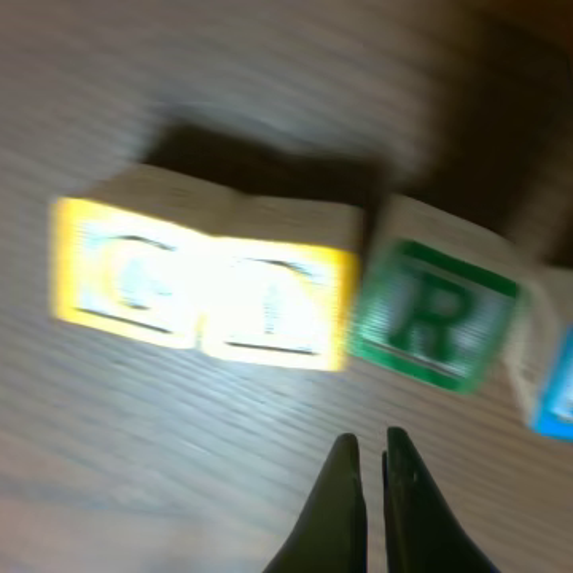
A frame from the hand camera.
Would the gripper, opening to 7 cm, be too small for the green block seen at (435, 309)? (Y/N)
N
To reach the green block seen at (435, 309), does the yellow block seen at (276, 323) need to go left or right, judging by the image?
right
Given a 7 cm finger opening, is the yellow block seen at (276, 323) narrow enough? (Y/N)
Y
